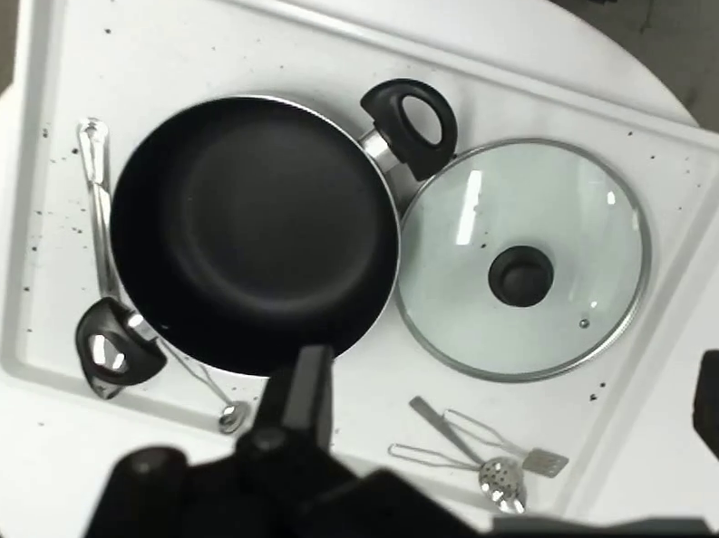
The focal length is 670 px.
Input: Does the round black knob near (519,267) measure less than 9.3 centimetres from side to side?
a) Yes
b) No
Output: a)
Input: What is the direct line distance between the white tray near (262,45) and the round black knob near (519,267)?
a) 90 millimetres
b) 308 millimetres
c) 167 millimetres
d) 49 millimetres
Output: b)
